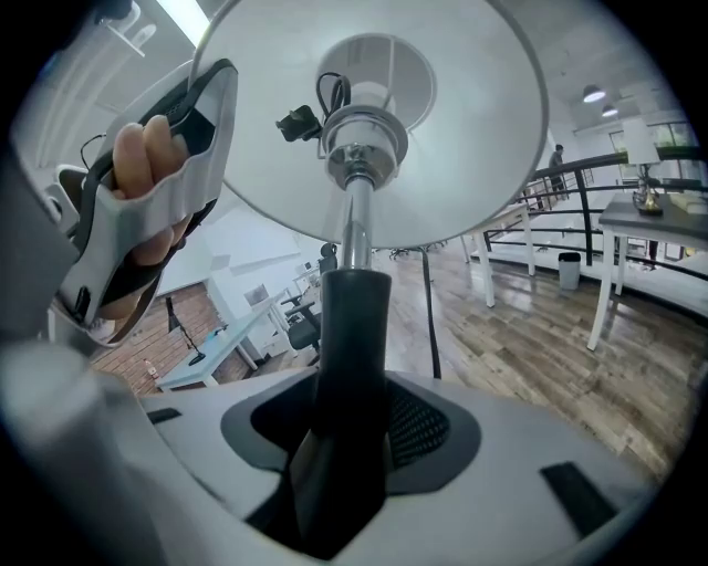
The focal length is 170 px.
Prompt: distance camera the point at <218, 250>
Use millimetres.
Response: 1970 mm

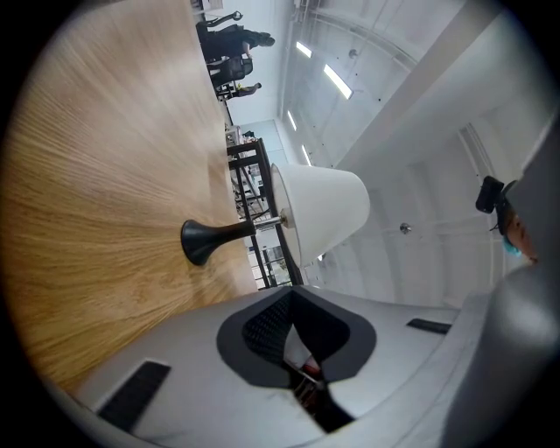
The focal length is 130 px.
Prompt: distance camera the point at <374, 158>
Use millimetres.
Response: 1379 mm

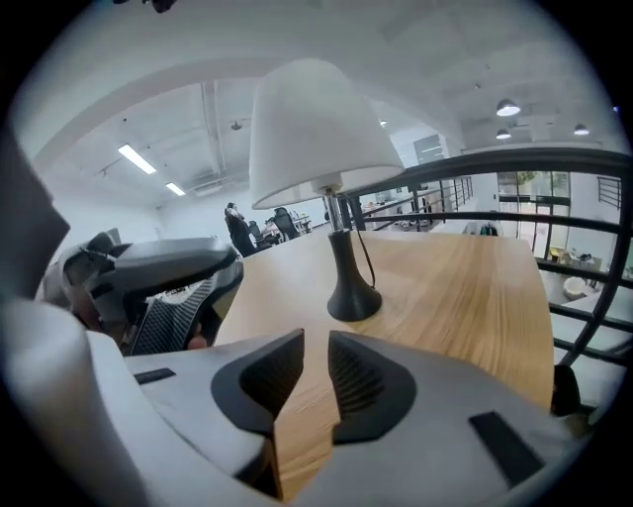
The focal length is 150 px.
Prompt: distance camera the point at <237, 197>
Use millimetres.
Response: 4827 mm

